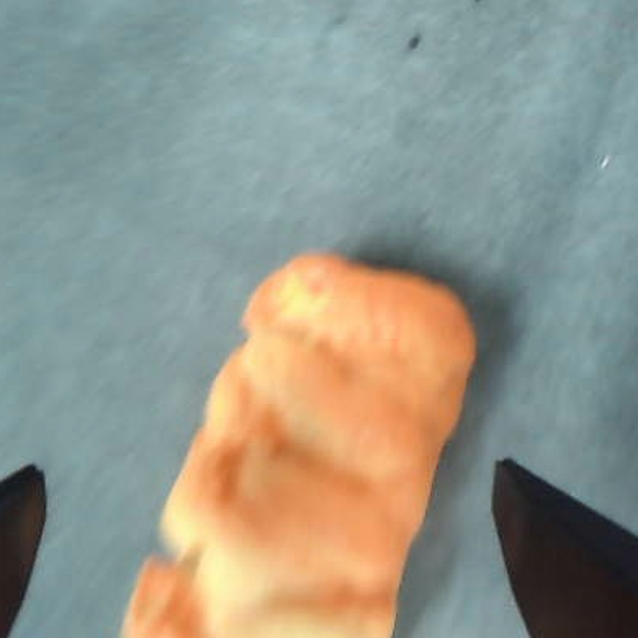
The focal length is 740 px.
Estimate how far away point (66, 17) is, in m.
0.245
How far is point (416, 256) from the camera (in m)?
0.201
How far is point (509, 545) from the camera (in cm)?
11.5
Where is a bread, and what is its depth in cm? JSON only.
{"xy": [303, 468], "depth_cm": 16.0}
